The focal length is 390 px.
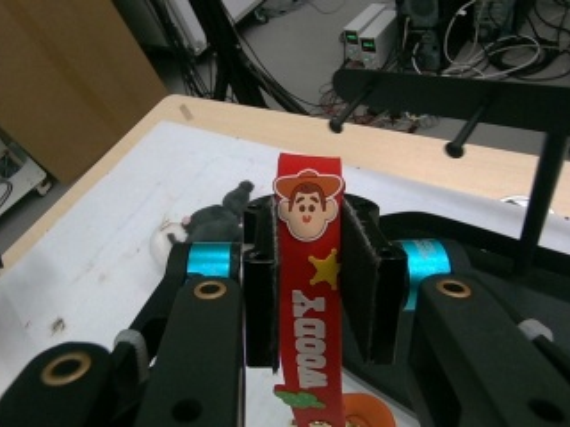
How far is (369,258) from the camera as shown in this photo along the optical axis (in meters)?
0.079

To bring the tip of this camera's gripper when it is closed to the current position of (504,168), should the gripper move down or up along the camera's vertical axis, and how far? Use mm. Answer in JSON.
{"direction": "up", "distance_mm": 53}

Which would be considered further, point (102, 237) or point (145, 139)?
point (145, 139)

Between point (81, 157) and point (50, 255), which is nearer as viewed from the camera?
point (50, 255)

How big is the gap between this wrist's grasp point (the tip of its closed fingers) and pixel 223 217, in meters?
0.299

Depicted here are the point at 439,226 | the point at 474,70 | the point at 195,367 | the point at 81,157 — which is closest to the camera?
the point at 195,367

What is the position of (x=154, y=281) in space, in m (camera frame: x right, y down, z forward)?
(-0.152, 0.079, 0.442)

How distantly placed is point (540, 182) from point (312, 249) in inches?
7.58

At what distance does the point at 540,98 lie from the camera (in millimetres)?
179

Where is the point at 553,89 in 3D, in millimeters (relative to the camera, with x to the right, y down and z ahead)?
(117, -54, 174)

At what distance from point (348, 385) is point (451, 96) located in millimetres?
227

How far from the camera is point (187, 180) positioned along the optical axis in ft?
1.770

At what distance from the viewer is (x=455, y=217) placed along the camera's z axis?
37.1 centimetres

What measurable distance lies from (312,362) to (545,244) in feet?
0.996

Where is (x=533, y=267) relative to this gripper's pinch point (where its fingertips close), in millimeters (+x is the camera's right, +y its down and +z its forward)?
(194, 37, 204)

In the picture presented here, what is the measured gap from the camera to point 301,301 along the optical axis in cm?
10.3

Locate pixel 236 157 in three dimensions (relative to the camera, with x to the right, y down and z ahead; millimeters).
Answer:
(-69, -78, 535)

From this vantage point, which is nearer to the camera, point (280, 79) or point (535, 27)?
point (535, 27)

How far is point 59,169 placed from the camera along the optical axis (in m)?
1.788

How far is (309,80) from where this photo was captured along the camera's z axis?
1741 mm

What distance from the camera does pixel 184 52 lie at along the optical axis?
124.5 centimetres

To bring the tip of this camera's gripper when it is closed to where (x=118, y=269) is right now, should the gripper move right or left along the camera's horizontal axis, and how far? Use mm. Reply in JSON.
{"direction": "left", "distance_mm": 212}

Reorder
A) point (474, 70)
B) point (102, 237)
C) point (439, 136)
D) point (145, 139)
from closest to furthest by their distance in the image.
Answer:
point (102, 237)
point (145, 139)
point (439, 136)
point (474, 70)

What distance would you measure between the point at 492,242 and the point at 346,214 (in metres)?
0.278

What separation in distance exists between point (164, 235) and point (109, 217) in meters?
0.193

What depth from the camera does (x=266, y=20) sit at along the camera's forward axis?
7.499ft

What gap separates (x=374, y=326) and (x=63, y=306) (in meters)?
0.493
